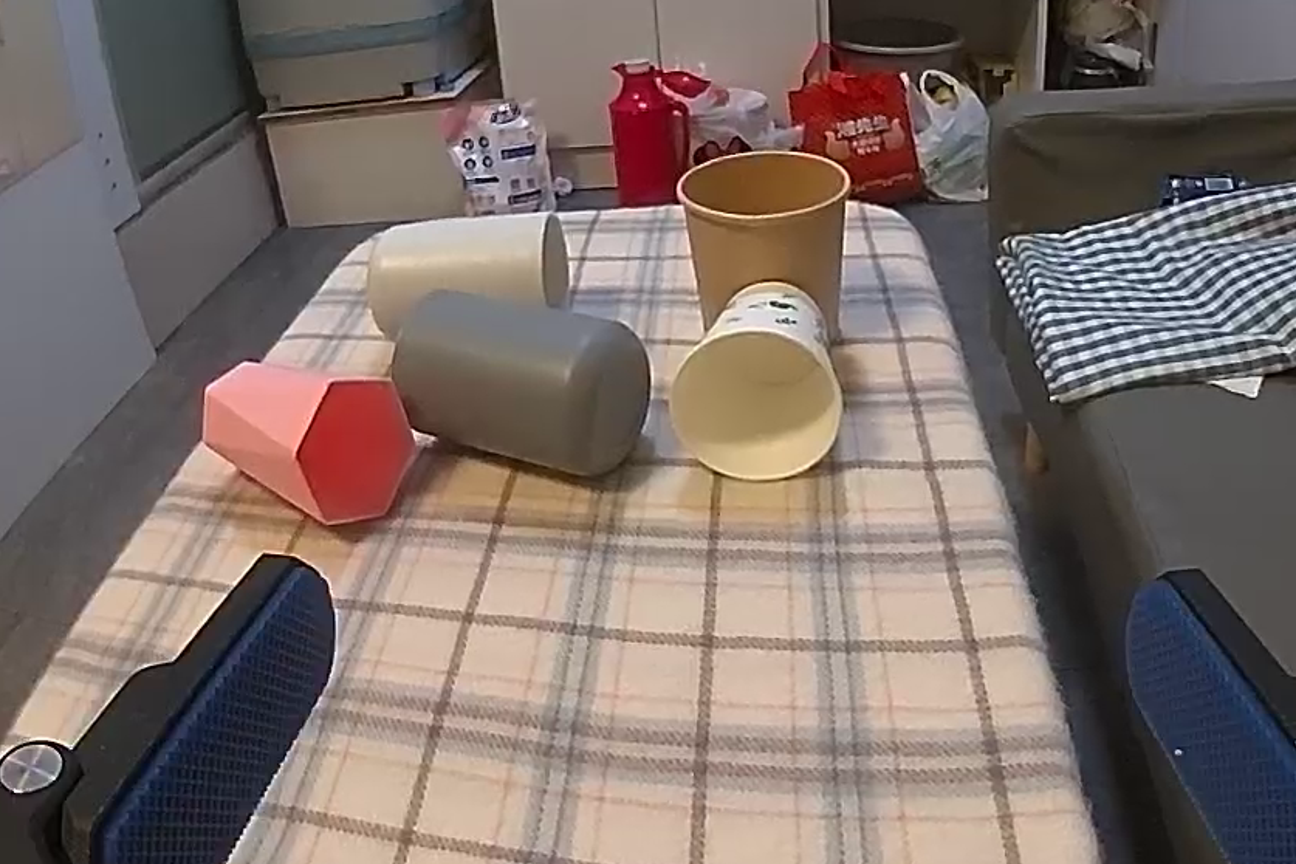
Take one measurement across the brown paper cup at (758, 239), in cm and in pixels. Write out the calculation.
Physical size ≈ 7.6 cm
Opposite edges: (689, 234), (843, 246)
Size in the image = √((843 - 689)² + (246 - 234)²) = 154 px
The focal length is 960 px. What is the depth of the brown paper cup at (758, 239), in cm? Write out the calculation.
Distance from the camera = focal length × physical size / size in the image = 960 × 7.6 / 154 = 47.4 cm
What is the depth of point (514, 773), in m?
0.280
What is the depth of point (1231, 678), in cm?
7.9
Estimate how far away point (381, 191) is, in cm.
204.4
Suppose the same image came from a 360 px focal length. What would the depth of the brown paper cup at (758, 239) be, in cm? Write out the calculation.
Distance from the camera = focal length × physical size / size in the image = 360 × 7.6 / 154 = 17.8 cm
